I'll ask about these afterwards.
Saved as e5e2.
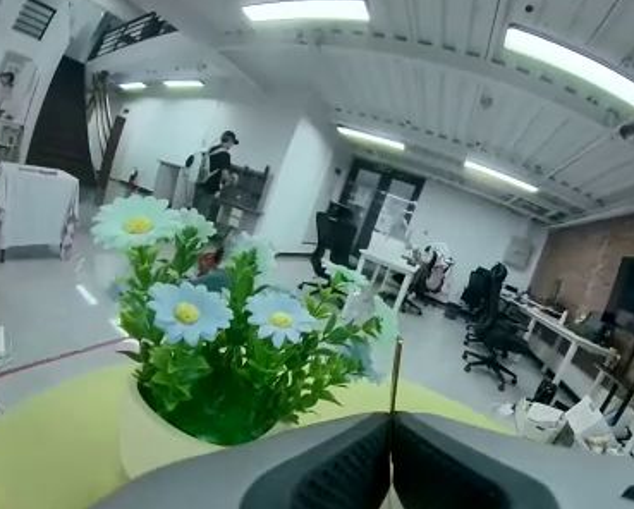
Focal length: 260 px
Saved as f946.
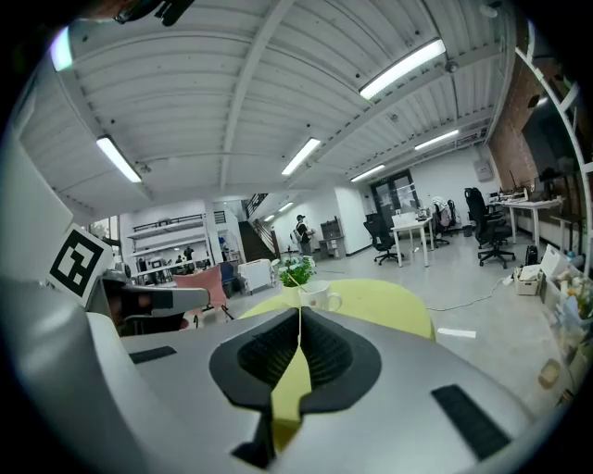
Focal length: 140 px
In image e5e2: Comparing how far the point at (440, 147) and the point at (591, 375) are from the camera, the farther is the point at (440, 147).
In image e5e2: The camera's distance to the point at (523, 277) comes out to 4.05 m.
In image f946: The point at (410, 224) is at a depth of 2.17 m.
